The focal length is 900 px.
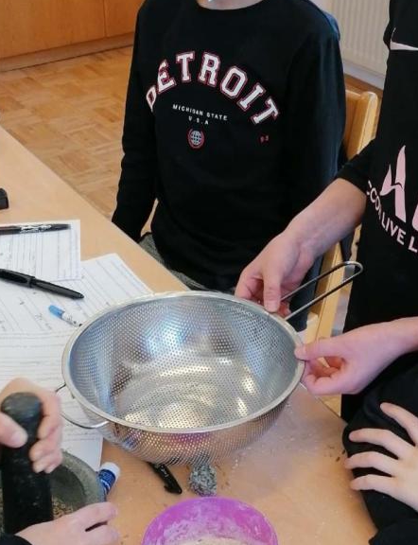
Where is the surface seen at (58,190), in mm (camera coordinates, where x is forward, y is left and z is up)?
(1549, 257, 138)

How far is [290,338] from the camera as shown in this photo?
100 cm

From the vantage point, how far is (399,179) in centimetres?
116

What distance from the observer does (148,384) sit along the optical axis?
1044 mm

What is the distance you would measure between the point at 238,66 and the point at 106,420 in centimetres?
92

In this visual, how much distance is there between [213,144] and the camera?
167 centimetres

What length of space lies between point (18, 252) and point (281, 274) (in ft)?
1.35

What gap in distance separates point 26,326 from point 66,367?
247mm

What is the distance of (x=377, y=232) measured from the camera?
1226 mm

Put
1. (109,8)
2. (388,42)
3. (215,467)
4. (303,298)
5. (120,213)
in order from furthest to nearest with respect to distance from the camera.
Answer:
(109,8), (120,213), (303,298), (388,42), (215,467)

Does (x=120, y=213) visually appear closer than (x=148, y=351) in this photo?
No

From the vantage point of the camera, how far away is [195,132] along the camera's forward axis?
1.68 m

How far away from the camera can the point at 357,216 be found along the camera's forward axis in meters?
1.33

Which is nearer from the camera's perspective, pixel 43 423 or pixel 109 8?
pixel 43 423

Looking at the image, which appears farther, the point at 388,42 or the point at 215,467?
the point at 388,42

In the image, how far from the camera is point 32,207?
149cm

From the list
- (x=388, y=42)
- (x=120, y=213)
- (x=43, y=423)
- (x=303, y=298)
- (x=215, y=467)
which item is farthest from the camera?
(x=120, y=213)

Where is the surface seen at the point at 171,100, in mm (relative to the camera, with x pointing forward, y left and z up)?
(1684, 69, 313)

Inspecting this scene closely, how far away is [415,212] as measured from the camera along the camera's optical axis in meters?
1.14

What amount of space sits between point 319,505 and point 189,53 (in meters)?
0.99

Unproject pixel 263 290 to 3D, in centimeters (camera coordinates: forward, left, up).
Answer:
(121, -7, -2)

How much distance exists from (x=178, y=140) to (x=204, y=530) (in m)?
0.97

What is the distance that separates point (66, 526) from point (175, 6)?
1.18 metres
